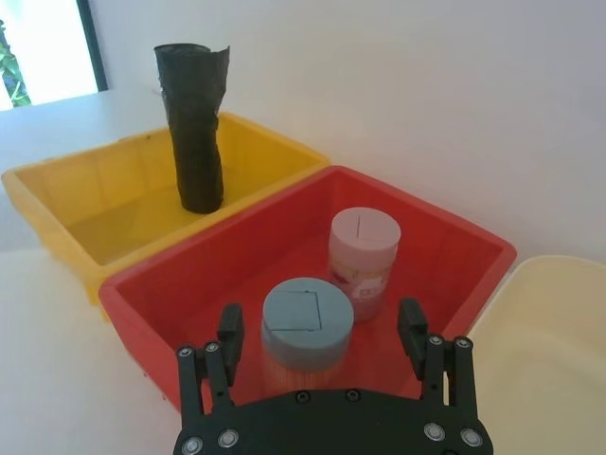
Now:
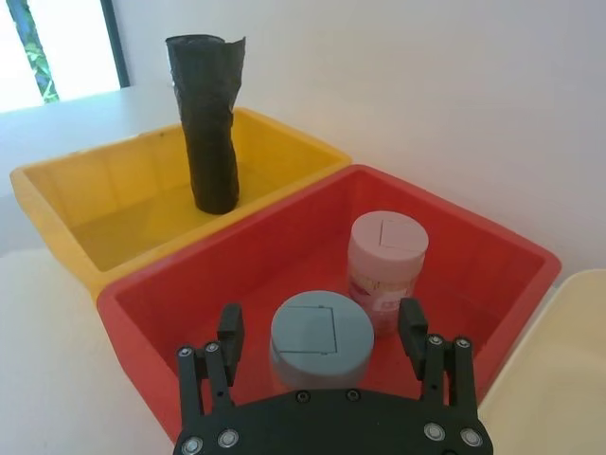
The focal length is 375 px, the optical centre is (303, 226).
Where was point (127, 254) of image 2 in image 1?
[117, 252]
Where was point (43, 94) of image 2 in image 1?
[11, 95]
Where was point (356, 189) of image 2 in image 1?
[335, 188]
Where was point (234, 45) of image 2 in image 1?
[219, 54]
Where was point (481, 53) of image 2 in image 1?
[445, 64]
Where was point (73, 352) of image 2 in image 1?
[71, 344]
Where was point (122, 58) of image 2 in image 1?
[100, 61]
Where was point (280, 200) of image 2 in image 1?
[265, 199]
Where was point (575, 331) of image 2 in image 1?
[529, 311]
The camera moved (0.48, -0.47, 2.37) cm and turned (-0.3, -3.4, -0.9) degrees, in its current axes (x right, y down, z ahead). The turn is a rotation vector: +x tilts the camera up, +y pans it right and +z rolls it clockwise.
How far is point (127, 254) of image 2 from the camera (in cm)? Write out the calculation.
Match in image 1: (117, 252)
Lens distortion: small
With the camera's turn undone = (117, 252) rotated by (0.3, 3.4, 0.9) degrees = (144, 247)
Disparity in x = 144 - 127 = 17 px
Pixels from centre = 144 - 303 = -159 px
Depth = (focal length · move right - pixels from centre · move ahead) / disparity = (375 · 0.48 - (-159) · 2.37) / 17 = (180 - (-376.83)) / 17 = 556.83 / 17 = 32.8 cm
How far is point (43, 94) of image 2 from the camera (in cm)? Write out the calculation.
Match in image 1: (11, 95)
Lens distortion: small
With the camera's turn undone = (11, 95) rotated by (0.3, 3.4, 0.9) degrees = (47, 94)
Disparity in x = 47 - 43 = 4 px, too small to triangulate
Estimated depth ≈ 184.1 cm
